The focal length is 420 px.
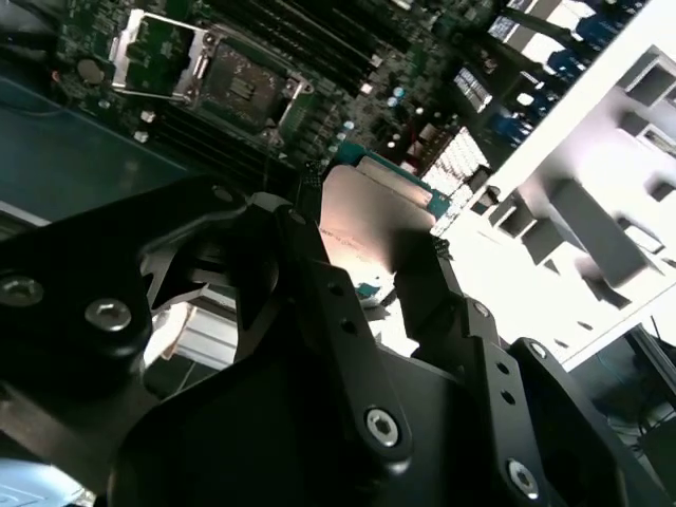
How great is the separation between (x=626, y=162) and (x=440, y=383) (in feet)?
1.352

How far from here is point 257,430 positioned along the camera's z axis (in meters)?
0.062

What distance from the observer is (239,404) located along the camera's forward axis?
0.064 meters

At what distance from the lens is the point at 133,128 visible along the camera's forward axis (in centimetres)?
37.3

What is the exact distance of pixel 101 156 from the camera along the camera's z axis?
340mm

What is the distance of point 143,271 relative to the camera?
0.265ft

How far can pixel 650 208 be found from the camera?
0.419 metres

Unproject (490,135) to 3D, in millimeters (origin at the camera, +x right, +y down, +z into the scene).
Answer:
(94, -71, 254)

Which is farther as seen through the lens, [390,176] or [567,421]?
[390,176]

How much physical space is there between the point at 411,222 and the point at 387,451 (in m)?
0.096

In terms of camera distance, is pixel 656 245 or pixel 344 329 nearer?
pixel 344 329

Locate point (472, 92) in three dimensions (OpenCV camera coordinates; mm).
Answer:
(94, -110, 287)

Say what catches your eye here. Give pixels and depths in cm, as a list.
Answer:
- cpu (372, 206): 14.2 cm
- open socket (238, 86): 34.7 cm

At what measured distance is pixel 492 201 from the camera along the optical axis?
23.7cm

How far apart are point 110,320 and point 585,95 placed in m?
0.225

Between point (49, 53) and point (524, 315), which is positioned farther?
point (524, 315)

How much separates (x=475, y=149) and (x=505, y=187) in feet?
0.587

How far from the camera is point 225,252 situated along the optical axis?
0.105 meters
